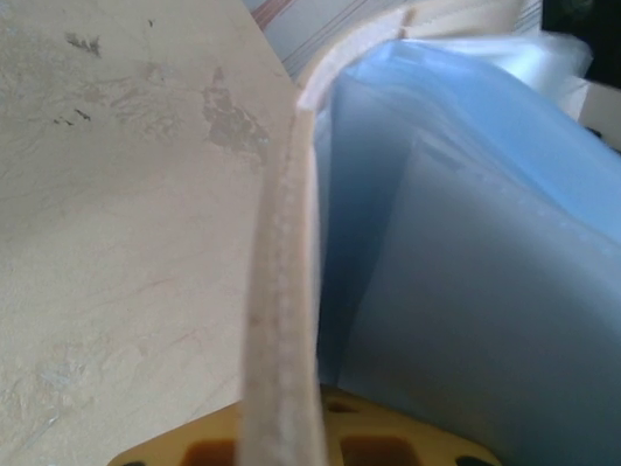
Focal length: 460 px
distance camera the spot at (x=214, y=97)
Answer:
483 millimeters
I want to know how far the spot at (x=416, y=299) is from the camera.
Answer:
79 millimeters
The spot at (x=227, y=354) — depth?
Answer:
354 millimeters
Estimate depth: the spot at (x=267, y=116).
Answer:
553 millimeters
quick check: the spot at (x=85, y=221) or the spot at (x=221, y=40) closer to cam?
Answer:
the spot at (x=85, y=221)
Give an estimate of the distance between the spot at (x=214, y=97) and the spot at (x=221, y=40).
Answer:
103 millimeters
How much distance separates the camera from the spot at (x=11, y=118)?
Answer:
292 millimeters
